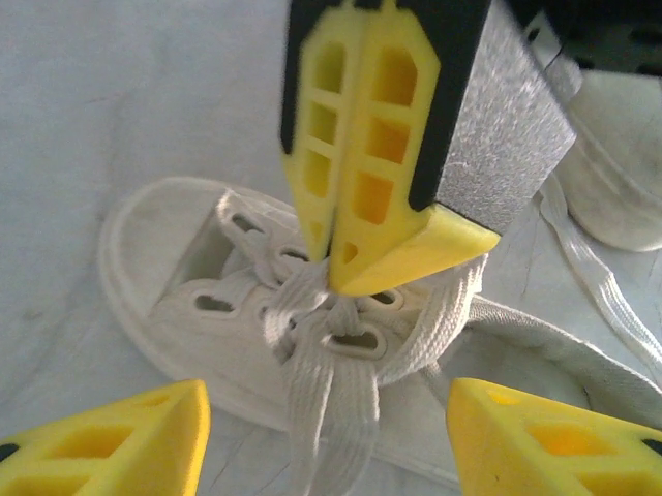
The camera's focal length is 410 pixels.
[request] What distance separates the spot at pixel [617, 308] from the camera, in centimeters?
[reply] That's 23.1 centimeters.
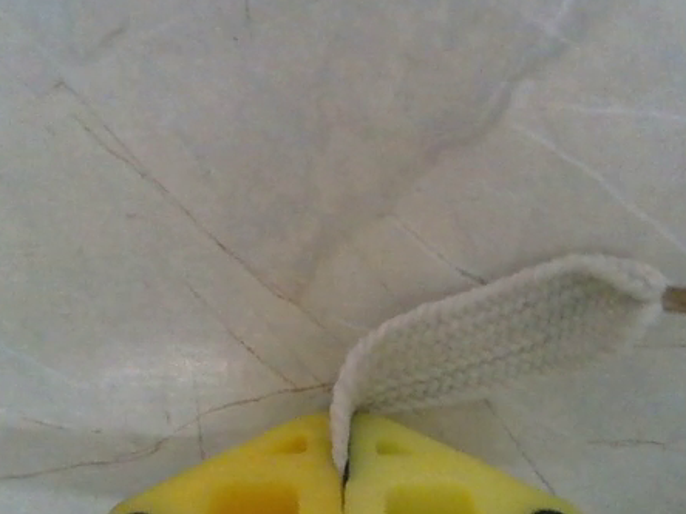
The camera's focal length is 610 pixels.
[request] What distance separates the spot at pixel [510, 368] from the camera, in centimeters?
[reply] That's 8.7 centimeters.
